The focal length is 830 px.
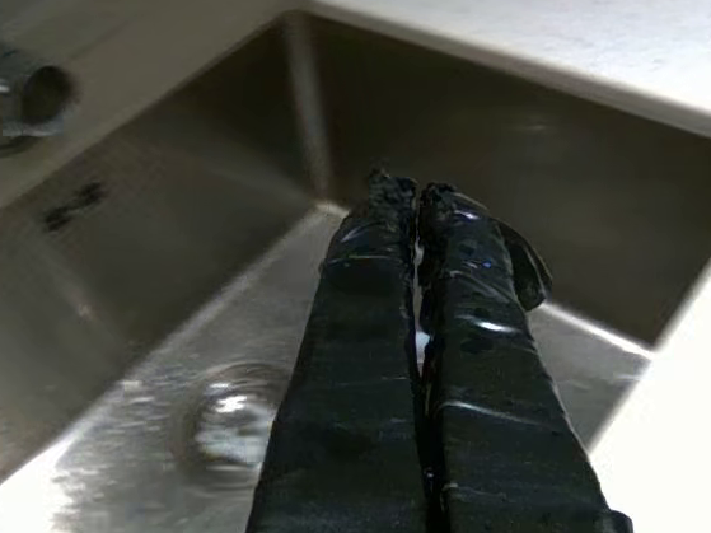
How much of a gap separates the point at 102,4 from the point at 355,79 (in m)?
0.210

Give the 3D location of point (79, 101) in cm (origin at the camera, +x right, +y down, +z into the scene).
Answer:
(-20.5, -12.2, 60.8)

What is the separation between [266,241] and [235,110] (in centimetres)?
13.6

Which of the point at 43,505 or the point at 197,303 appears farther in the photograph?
the point at 197,303

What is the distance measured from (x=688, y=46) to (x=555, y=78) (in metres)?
0.090

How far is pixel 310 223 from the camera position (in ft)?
2.572

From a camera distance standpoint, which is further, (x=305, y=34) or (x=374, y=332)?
(x=305, y=34)

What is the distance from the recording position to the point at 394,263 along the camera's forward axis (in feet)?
0.372

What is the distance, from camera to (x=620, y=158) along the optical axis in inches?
22.51

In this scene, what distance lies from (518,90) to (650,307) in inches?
7.51

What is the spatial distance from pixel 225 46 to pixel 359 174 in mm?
182

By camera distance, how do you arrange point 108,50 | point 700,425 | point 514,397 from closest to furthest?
point 514,397
point 700,425
point 108,50

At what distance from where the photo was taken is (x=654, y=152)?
0.552 metres

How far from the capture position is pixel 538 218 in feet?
2.134

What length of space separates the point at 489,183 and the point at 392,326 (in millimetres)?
575

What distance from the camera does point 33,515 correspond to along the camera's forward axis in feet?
1.972

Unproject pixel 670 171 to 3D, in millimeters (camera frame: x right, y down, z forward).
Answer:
(206, -62, 552)

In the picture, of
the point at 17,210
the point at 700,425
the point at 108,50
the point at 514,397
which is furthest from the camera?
the point at 108,50

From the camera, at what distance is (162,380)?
2.221ft

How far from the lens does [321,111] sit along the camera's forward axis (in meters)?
0.735

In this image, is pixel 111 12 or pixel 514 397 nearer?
pixel 514 397

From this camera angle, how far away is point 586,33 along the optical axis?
588 mm

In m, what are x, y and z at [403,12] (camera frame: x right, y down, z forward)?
(0.036, -0.194, 0.638)
